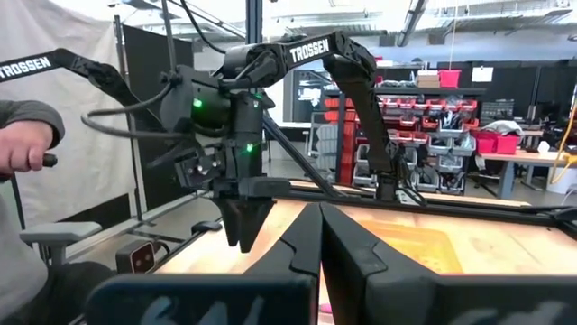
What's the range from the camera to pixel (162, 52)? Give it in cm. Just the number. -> 287.8
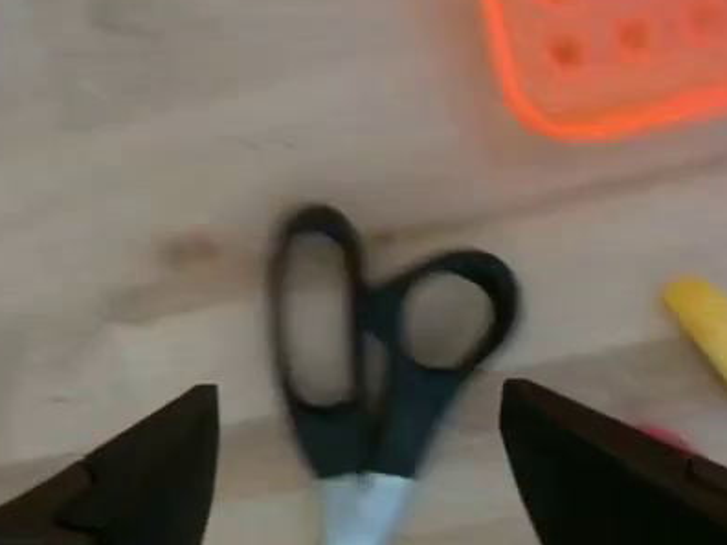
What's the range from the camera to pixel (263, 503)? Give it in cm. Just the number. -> 19.1
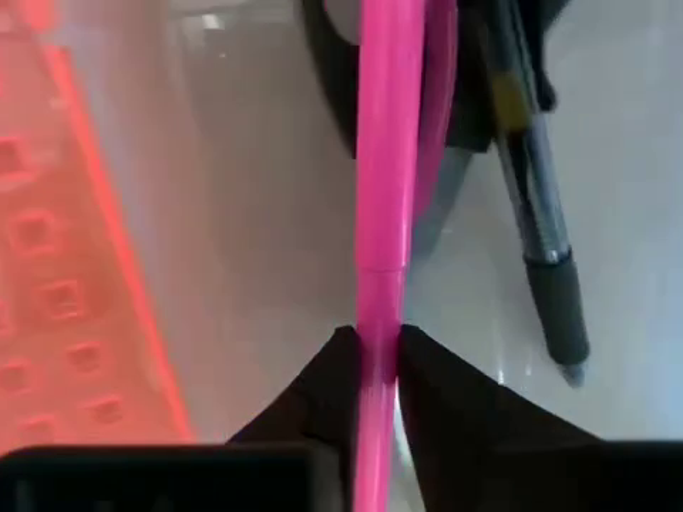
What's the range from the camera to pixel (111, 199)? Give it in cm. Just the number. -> 9.7
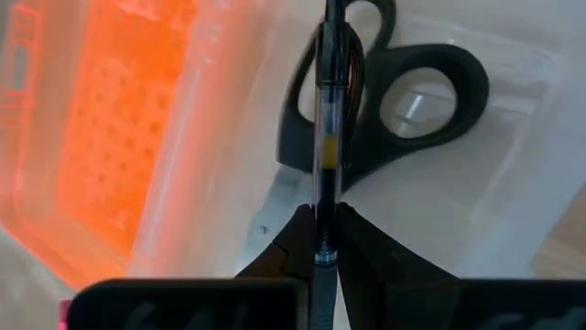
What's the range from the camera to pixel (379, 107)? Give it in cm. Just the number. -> 11.1
